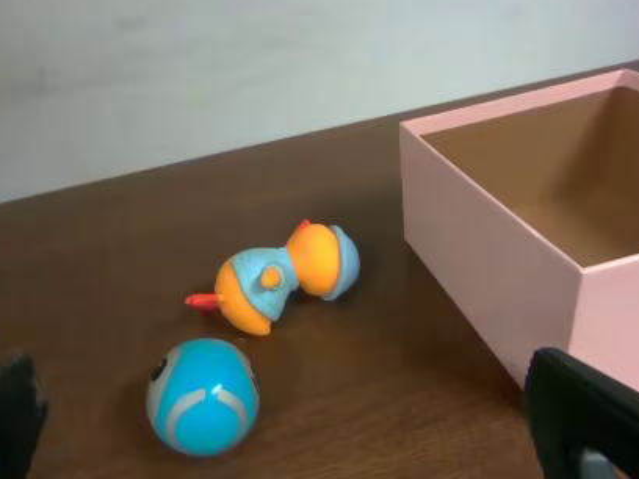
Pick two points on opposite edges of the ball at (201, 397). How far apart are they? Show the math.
True size ≈ 5.8 cm
Edges: (146, 397), (259, 397)
Apparent size = 259 - 146 = 113 px
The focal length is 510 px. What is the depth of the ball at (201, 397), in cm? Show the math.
Distance = focal length * true size / apparent size = 510 * 5.8 / 113 = 26.2 cm
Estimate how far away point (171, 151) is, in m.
0.618
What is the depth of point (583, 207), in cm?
41.2
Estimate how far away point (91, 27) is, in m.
0.537
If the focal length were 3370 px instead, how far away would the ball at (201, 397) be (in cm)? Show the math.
Distance = focal length * true size / apparent size = 3370 * 5.8 / 113 = 173.0 cm
